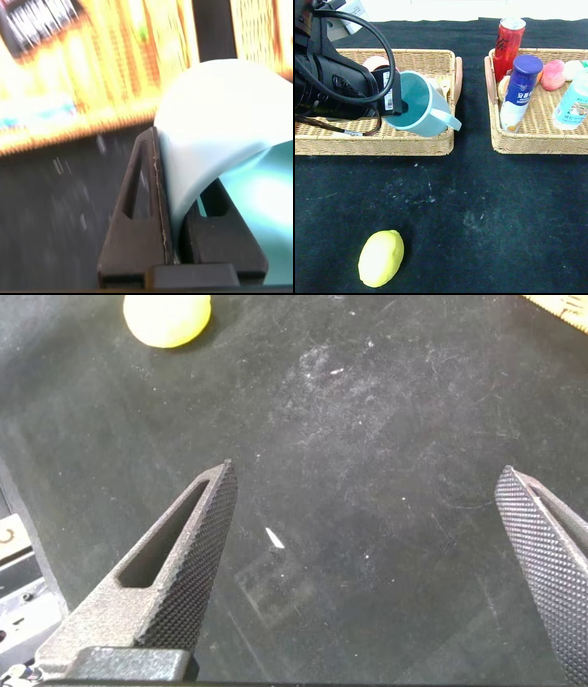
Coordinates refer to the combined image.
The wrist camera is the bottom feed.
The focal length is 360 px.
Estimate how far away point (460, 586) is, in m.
0.235
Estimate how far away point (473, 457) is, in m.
0.255
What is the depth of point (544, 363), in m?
0.258
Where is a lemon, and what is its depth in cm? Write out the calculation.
Pixel: (167, 317)
Endpoints: (126, 320), (209, 320)
Apparent span = 209 - 126 = 83 px
Real span ≈ 7.5 cm
Depth = focal length × real span / apparent span = 360 × 7.5 / 83 = 32.5 cm
